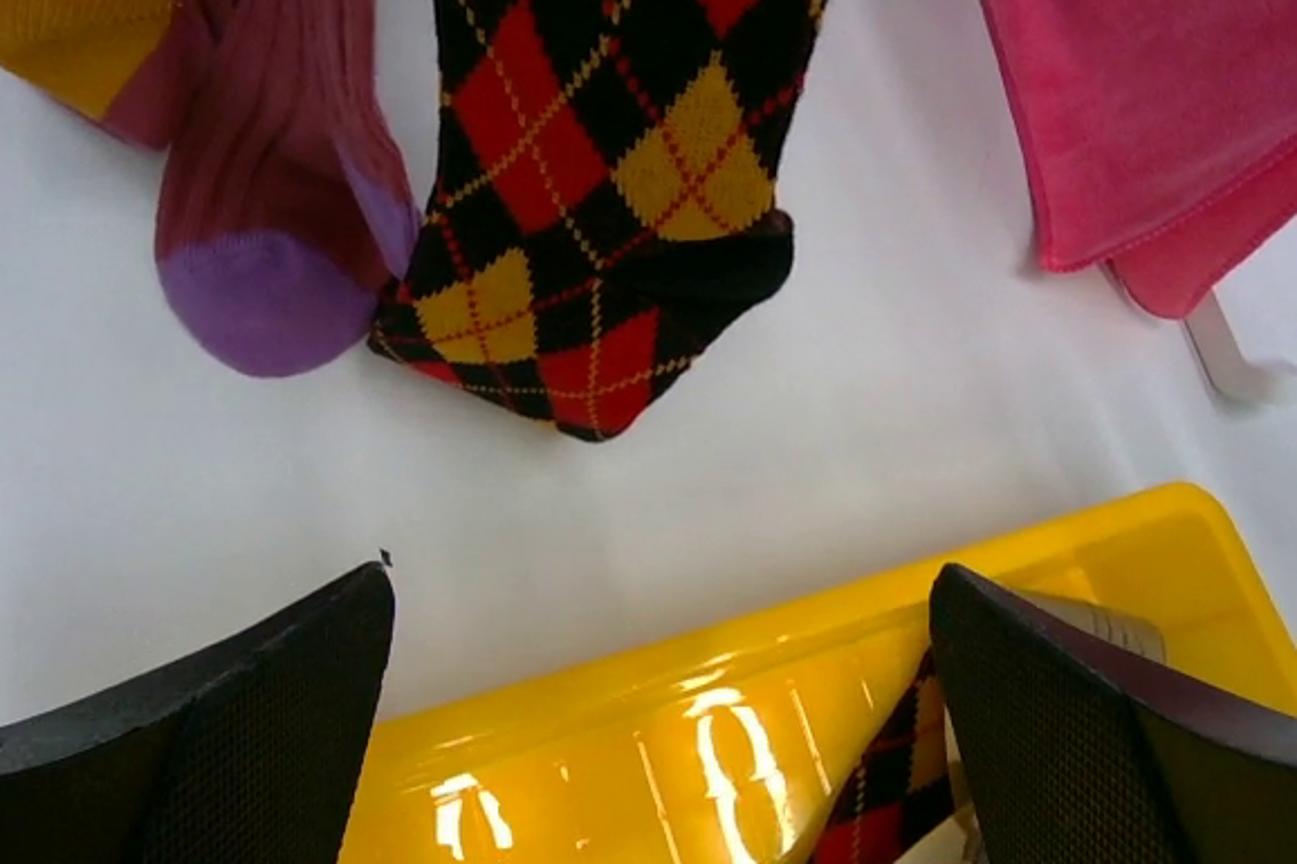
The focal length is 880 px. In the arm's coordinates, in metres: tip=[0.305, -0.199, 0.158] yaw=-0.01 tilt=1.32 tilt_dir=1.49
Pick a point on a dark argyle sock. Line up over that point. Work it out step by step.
Dark argyle sock: at (604, 225)
Where the gripper would land: (568, 689)
Gap right in the picture ≈ -0.012 m (as if seen from straight overhead; perspective puts the point's pixel right of the landing spot)
Gap up in the picture ≈ 0.082 m
Picture right, in the arm's axes = (cos(yaw), sin(yaw)) = (cos(-0.01), sin(-0.01)) = (1.000, -0.010)
Picture up, in the arm's axes = (-sin(yaw), cos(yaw)) = (0.010, 1.000)
Move = gap right · picture right + gap up · picture up = -0.012 · (1.000, -0.010) + 0.082 · (0.010, 1.000) = (-0.011, 0.082) m
New position = tip + move = (0.305, -0.199) + (-0.011, 0.082) = (0.294, -0.117) m
Distance to move = √((-0.011)² + 0.082²) = 0.083 m
Lined up to begin with (within 0.02 m)? 0.083 ≥ 0.02, so no
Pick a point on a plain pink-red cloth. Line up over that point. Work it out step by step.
Plain pink-red cloth: at (1199, 84)
Where the gripper would land: (568, 689)
Gap right in the picture ≈ 0.256 m
Gap up in the picture ≈ 0.270 m
Picture right, in the arm's axes = (cos(yaw), sin(yaw)) = (cos(-0.01), sin(-0.01)) = (1.000, -0.010)
Picture up, in the arm's axes = (-sin(yaw), cos(yaw)) = (0.010, 1.000)
Move = gap right · picture right + gap up · picture up = 0.256 · (1.000, -0.010) + 0.270 · (0.010, 1.000) = (0.259, 0.267) m
New position = tip + move = (0.305, -0.199) + (0.259, 0.267) = (0.564, 0.068) m
Distance to move = √(0.259² + 0.267²) = 0.372 m
Lined up to begin with (within 0.02 m)? 0.372 ≥ 0.02, so no
